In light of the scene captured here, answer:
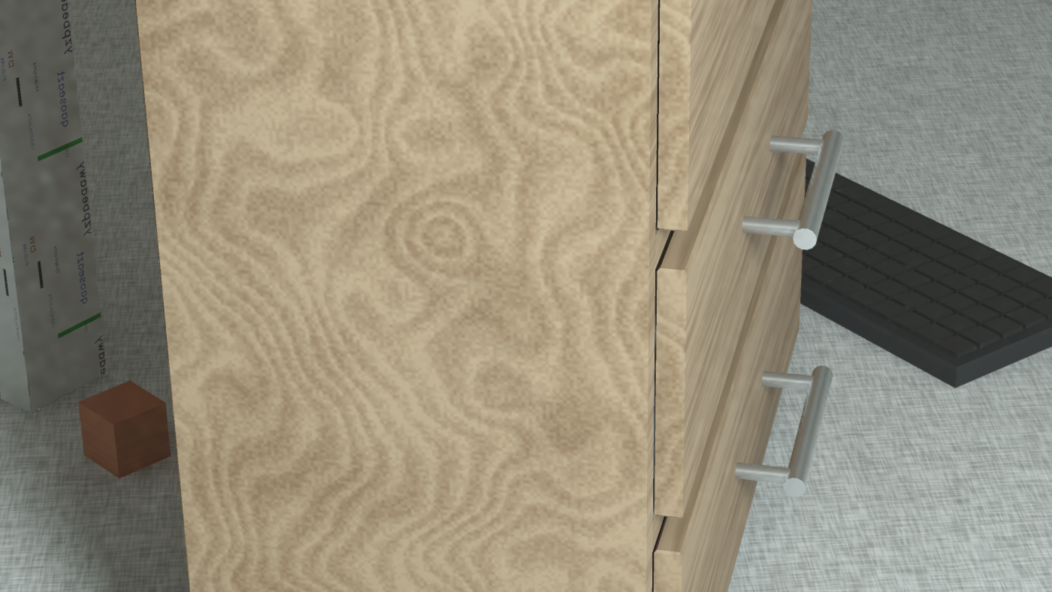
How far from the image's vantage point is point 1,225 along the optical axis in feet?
4.586

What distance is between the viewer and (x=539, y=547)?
106.3cm

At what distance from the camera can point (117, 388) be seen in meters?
1.405

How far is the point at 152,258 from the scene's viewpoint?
1624 millimetres

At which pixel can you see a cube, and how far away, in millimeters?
(124,429), 1377 millimeters

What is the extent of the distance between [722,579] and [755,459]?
11.3cm

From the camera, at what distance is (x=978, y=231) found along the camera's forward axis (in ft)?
5.381

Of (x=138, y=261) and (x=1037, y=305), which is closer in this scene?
(x=1037, y=305)

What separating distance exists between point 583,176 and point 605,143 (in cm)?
1.7

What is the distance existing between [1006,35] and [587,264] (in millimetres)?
1020

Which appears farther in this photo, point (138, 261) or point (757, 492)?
point (138, 261)

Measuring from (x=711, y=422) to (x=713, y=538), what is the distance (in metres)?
0.071

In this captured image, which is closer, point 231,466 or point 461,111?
point 461,111

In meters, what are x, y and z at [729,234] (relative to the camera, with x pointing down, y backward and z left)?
(-0.028, -1.133, -0.091)

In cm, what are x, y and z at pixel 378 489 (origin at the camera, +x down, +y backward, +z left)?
(8.2, -106.8, 6.2)

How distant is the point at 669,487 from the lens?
1.061 meters

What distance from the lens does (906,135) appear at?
1.776 metres

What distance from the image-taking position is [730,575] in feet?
4.126
